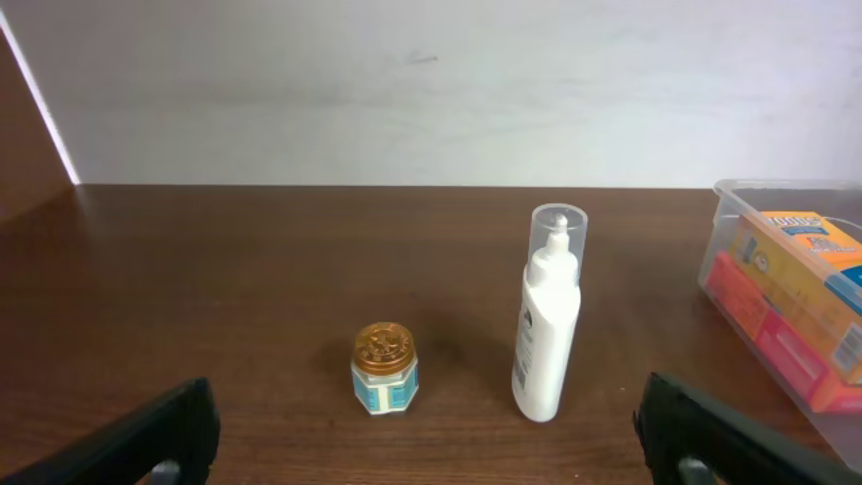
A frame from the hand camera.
Prompt: Should the hand be moved left or right to match up with the container seen at <779, 278>?
a: right
b: left
Response: a

Prompt: how much distance between gripper fingers and the gold lid
a: 11.7 centimetres
b: 18.4 centimetres
Response: b

Prompt: What depth does the camera see the container seen at <779, 278> at?
a: 31.4 centimetres
b: 58.5 centimetres
c: 202.3 centimetres
d: 108.8 centimetres
Response: a

